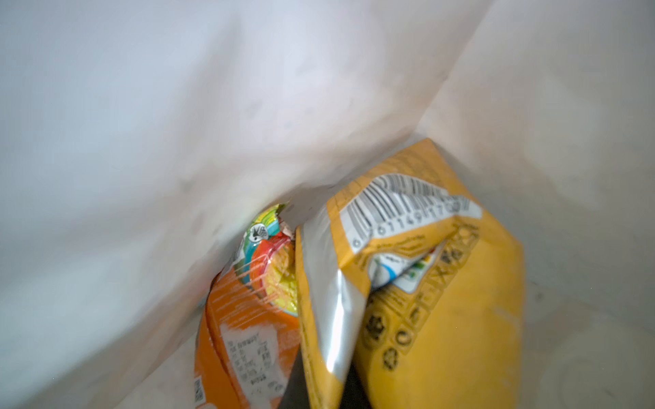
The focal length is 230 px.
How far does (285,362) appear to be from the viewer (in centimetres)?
10.5

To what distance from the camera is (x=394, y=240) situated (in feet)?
0.257

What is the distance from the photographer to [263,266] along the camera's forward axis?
4.47 inches

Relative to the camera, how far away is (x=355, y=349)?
7.2 cm

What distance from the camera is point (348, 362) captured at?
6.5cm

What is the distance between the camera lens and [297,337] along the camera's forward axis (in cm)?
10.9

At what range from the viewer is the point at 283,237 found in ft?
0.365

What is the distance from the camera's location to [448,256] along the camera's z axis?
0.266 ft

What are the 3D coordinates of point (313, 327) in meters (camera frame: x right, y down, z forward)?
(-0.002, 0.036, 0.071)

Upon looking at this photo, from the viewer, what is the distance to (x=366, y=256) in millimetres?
77
